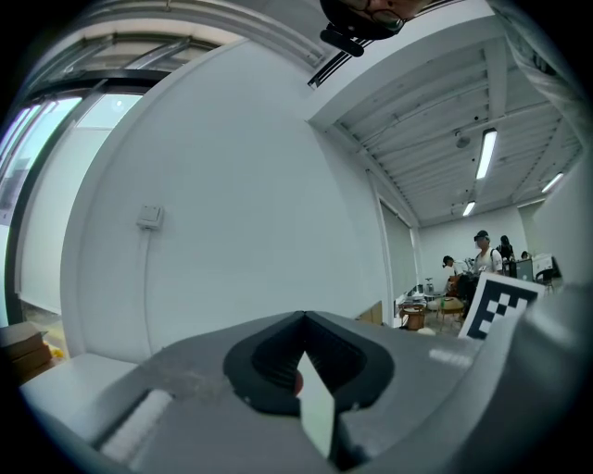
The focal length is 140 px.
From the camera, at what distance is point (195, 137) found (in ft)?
1.566

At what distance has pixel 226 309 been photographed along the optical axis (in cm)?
45.2

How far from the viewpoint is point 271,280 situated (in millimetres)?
589

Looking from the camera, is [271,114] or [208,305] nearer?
[208,305]

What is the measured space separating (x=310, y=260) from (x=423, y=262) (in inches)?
171.07

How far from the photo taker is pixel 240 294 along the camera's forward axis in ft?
1.632

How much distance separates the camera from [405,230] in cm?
312.8

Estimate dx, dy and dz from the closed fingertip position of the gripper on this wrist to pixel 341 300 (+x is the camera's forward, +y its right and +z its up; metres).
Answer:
(0.731, 0.265, -0.341)

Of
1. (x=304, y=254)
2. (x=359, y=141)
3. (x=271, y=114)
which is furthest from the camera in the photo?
(x=359, y=141)

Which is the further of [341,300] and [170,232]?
[341,300]

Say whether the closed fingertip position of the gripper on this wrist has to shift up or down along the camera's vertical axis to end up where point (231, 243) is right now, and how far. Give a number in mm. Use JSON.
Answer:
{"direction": "up", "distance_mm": 41}

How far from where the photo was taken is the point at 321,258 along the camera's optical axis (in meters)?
0.804

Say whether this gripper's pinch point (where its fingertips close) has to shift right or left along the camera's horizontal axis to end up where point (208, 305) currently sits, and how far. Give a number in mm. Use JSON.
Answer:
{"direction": "left", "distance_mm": 334}

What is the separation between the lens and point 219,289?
45.6 centimetres

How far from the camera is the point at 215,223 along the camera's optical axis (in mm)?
497

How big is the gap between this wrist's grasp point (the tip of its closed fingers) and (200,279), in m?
0.487

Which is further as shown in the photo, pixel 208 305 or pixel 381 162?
pixel 381 162

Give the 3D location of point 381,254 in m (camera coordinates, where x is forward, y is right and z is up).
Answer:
(1.386, 0.892, -0.156)

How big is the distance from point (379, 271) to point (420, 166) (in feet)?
6.276

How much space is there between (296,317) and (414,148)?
7.922 ft

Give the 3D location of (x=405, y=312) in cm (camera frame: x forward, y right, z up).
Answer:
(159.7, 153.9, -105.8)

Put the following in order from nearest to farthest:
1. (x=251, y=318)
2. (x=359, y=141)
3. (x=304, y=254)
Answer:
(x=251, y=318)
(x=304, y=254)
(x=359, y=141)

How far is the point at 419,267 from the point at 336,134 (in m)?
4.173

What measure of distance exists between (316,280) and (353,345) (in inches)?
27.94

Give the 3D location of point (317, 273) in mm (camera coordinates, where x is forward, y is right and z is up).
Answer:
(760, 100, -189)

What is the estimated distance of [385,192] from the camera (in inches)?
83.01

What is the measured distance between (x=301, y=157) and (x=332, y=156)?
1.436 feet
